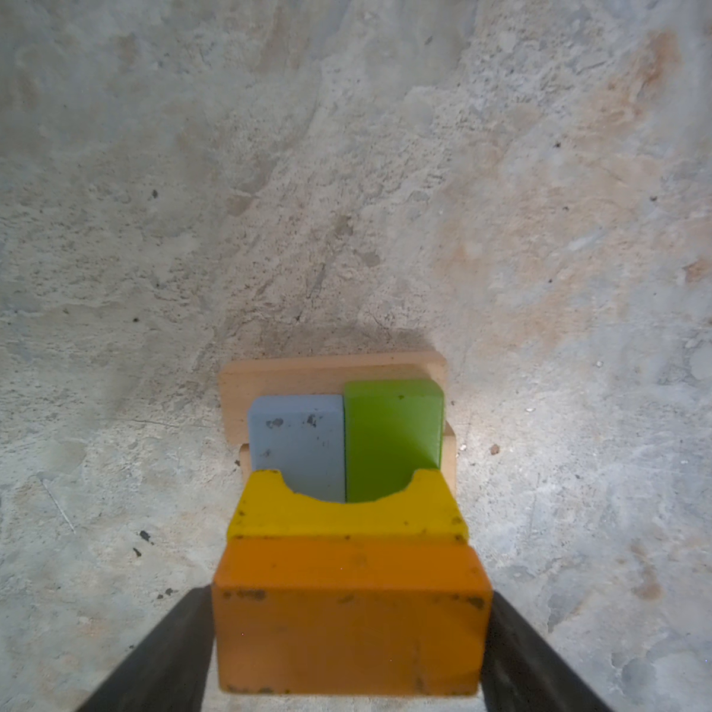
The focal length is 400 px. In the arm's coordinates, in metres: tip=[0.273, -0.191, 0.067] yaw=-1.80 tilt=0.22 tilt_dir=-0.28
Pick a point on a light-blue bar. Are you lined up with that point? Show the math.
Light-blue bar: at (296, 441)
Where the gripper would land: (340, 610)
Gap right in the image ≈ -0.013 m
Gap up in the image ≈ 0.027 m
Image right, in the arm's axes = (cos(yaw), sin(yaw)) = (cos(-1.80), sin(-1.80)) = (-0.227, -0.974)
Image up, in the arm's axes = (-sin(yaw), cos(yaw)) = (0.974, -0.227)
Move = gap right × image right + gap up × image up = -0.013 × (-0.227, -0.974) + 0.027 × (0.974, -0.227) = (0.029, 0.007) m
Target = tip + move = (0.273, -0.191) + (0.029, 0.007) = (0.302, -0.184) m
Distance to move = √(0.029² + 0.007²) = 0.030 m
Lined up (within 0.02 m)? 0.030 ≥ 0.02, so no
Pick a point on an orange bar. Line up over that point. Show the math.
Orange bar: at (350, 622)
Where the gripper would land: (340, 610)
Gap right in the image ≈ 0.002 m
Gap up in the image ≈ 0.007 m, after correcting for the viewing angle (in raw pixels, the point is below the landing spot)
Image right, in the arm's axes = (cos(yaw), sin(yaw)) = (cos(-1.80), sin(-1.80)) = (-0.227, -0.974)
Image up, in the arm's axes = (-sin(yaw), cos(yaw)) = (0.974, -0.227)
Move = gap right × image right + gap up × image up = 0.002 × (-0.227, -0.974) + 0.007 × (0.974, -0.227) = (0.006, -0.004) m
Target = tip + move = (0.273, -0.191) + (0.006, -0.004) = (0.279, -0.195) m
Distance to move = √(0.006² + (-0.004)²) = 0.007 m
Lined up before moving (within 0.02 m)? 0.007 < 0.02, so yes
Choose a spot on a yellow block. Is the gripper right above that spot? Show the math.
Yellow block: at (344, 515)
Where the gripper would land: (340, 610)
Gap right in the image ≈ 0.001 m
Gap up in the image ≈ 0.018 m
Image right, in the arm's axes = (cos(yaw), sin(yaw)) = (cos(-1.80), sin(-1.80)) = (-0.227, -0.974)
Image up, in the arm's axes = (-sin(yaw), cos(yaw)) = (0.974, -0.227)
Move = gap right × image right + gap up × image up = 0.001 × (-0.227, -0.974) + 0.018 × (0.974, -0.227) = (0.017, -0.005) m
Target = tip + move = (0.273, -0.191) + (0.017, -0.005) = (0.290, -0.196) m
Distance to move = √(0.017² + (-0.005)²) = 0.018 m
Lined up (within 0.02 m)? 0.018 < 0.02, so yes
